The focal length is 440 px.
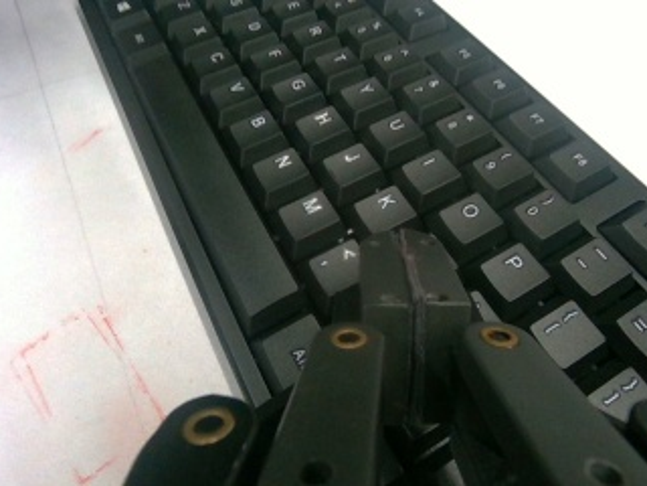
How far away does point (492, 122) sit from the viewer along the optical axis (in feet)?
0.462

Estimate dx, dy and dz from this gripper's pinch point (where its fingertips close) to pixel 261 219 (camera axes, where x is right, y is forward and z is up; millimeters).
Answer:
(-35, 17, 13)

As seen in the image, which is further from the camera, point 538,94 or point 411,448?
point 538,94

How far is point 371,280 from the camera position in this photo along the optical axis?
8.0cm

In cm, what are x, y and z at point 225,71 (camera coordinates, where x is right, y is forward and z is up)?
(-3.4, 15.7, 6.0)

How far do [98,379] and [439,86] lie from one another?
0.447 ft

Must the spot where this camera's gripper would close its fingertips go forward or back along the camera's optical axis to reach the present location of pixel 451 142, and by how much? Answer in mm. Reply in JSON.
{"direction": "forward", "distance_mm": 21}

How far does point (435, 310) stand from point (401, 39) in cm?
12.9

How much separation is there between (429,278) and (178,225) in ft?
0.270

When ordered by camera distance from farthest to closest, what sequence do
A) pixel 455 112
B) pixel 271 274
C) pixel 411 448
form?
pixel 455 112, pixel 271 274, pixel 411 448

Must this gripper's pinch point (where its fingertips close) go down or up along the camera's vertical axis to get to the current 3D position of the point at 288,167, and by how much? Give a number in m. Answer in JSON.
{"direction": "up", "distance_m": 0.029}

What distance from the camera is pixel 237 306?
115mm

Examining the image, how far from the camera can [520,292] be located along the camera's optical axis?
10.6cm

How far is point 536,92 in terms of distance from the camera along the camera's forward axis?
0.145m

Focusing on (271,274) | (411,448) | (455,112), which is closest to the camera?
(411,448)

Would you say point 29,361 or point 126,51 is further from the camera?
point 126,51

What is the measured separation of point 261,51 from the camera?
16.1 cm

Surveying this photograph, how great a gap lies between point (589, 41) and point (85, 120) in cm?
21.6

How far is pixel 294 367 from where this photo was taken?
0.103m

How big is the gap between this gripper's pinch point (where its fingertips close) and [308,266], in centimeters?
2.2

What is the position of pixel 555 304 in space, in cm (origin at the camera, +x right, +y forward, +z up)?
(5.8, 10.5, -1.5)

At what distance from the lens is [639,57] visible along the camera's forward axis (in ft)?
0.596

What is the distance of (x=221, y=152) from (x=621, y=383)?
0.124 meters

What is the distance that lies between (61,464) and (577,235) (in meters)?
0.146

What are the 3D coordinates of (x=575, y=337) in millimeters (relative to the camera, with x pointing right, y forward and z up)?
(59, 99, -22)

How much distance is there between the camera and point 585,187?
0.122m

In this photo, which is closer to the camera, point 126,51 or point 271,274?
point 271,274
